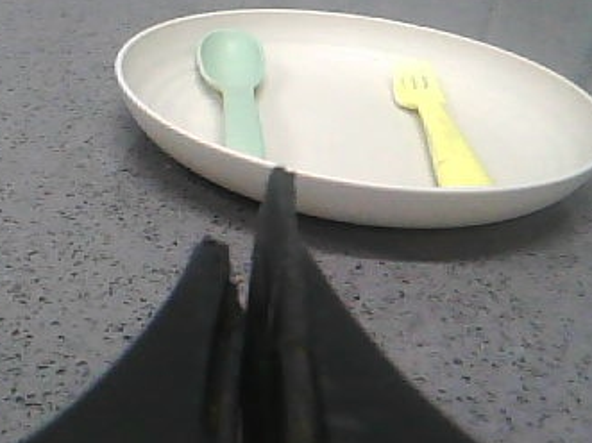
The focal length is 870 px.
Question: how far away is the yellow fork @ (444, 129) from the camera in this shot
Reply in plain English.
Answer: Its depth is about 0.408 m.

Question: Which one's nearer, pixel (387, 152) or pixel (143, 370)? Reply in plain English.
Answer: Pixel (143, 370) is closer.

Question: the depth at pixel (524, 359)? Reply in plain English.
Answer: Estimated at 0.284 m.

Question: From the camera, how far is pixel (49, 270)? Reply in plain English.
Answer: 0.294 m, roughly.

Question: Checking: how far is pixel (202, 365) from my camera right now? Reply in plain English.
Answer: About 0.088 m.

